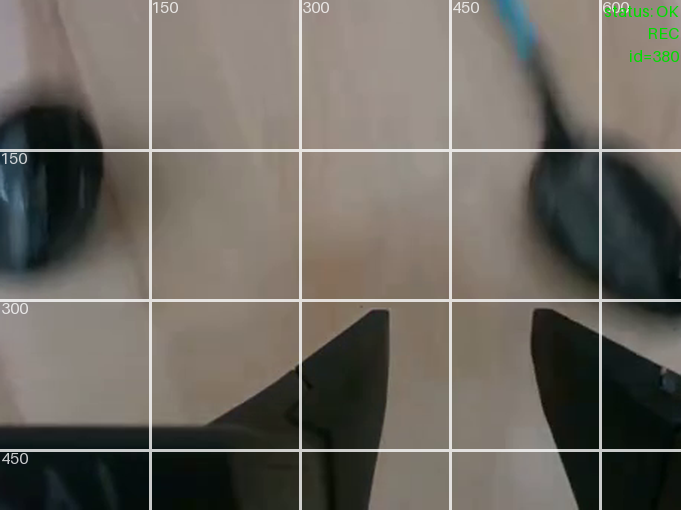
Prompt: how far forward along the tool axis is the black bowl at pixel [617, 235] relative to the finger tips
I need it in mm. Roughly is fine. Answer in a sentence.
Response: The black bowl at pixel [617, 235] lies ahead of the gripper tips, along the gripper axis, by 27 mm.

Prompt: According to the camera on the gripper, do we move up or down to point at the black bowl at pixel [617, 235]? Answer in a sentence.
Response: In my own camera frame, to point at the black bowl at pixel [617, 235] I have to go up.

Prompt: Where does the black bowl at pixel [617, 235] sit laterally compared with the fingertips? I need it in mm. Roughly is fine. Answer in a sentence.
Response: Laterally, the black bowl at pixel [617, 235] lies away from the gripper tips by 45 mm right.

